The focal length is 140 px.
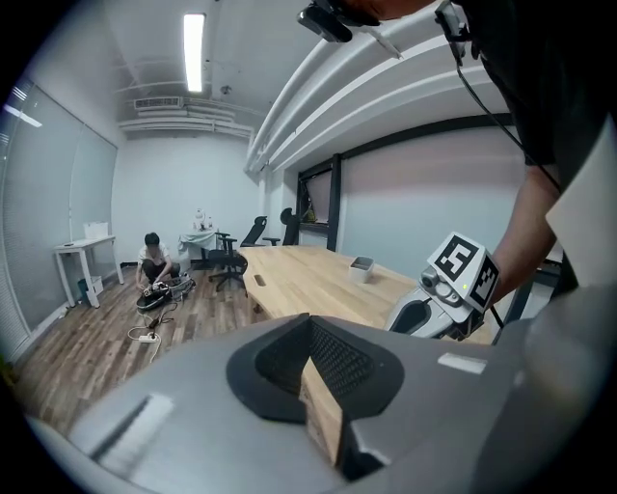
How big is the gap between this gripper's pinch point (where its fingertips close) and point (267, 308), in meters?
0.343

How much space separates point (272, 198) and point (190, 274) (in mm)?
2122

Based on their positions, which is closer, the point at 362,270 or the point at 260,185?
the point at 362,270

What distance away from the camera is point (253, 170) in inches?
112.76

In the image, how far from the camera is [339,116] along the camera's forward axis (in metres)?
1.084

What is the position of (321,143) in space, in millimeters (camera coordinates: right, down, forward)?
(155, -1089, 1377)

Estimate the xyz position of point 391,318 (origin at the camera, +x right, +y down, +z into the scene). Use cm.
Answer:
(13.8, 12.2, 20.1)

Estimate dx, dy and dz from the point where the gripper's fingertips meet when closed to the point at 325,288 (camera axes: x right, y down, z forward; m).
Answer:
(0.064, 0.122, 0.448)

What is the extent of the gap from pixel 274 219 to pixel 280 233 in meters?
0.405

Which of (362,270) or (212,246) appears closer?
(362,270)

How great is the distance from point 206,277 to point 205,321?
4.023 feet

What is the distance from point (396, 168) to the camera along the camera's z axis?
3.453ft

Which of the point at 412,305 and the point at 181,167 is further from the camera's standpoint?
the point at 181,167

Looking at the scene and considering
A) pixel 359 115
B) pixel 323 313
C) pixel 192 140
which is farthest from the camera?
pixel 192 140

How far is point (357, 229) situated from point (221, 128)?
3192 millimetres

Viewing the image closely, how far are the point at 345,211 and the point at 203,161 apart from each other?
2979 millimetres

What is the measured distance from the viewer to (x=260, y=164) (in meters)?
2.506

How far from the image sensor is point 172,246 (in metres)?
2.283

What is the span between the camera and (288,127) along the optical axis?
136.5 cm

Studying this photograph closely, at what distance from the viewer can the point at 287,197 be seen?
239.6 centimetres

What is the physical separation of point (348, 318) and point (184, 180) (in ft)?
11.436

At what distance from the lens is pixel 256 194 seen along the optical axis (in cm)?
309.0

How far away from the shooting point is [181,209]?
7.535 feet

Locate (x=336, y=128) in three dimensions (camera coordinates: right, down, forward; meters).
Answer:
(0.284, -1.100, 1.154)

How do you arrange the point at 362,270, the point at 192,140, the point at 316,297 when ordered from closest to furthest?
the point at 316,297 < the point at 362,270 < the point at 192,140

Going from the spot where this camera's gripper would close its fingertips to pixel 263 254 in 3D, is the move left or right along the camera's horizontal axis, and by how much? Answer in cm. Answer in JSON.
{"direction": "left", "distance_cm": 31.9}

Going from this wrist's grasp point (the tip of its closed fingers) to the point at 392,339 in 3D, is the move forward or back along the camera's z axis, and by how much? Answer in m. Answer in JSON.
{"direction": "back", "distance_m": 0.052}
